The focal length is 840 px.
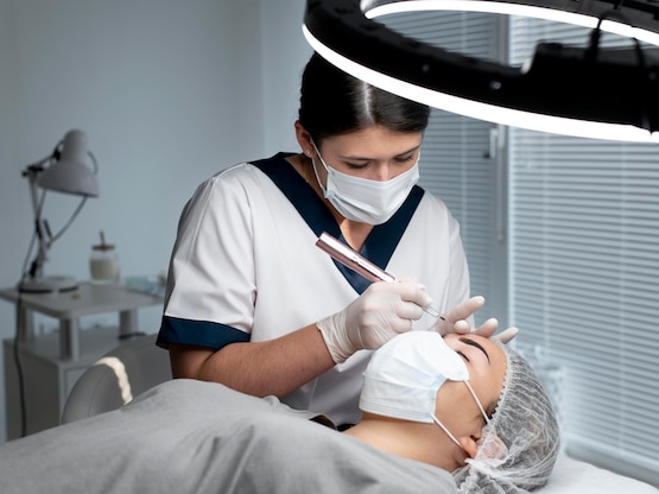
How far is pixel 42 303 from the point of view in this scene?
265 centimetres

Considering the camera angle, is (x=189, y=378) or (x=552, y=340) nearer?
(x=189, y=378)

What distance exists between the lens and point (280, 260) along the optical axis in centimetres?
152

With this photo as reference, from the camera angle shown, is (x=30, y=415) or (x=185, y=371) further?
(x=30, y=415)

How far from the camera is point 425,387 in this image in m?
1.33

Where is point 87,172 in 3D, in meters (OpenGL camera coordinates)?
(-0.79, 0.24, -2.72)

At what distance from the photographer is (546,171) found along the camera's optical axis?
301 centimetres

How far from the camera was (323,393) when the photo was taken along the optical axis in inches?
60.2

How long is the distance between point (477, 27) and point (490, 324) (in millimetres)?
2019

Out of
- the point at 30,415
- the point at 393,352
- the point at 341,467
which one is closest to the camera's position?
the point at 341,467

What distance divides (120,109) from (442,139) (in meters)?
1.39

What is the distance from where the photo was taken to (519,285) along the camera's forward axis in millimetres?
3170

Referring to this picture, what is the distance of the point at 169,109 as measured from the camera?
379cm

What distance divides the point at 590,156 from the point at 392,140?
163 centimetres

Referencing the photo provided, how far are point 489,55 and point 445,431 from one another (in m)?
2.12

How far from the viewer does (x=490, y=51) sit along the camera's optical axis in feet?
10.4

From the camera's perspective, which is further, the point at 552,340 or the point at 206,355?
the point at 552,340

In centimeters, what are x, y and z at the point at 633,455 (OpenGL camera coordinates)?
(101, -69, -279)

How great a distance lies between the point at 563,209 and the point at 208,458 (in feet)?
7.02

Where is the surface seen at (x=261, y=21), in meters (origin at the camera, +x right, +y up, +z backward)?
(-0.33, 1.09, -4.09)

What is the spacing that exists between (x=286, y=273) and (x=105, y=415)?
0.45 m

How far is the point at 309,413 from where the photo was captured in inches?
51.7

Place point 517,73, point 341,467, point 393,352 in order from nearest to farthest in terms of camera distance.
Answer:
point 517,73 → point 341,467 → point 393,352
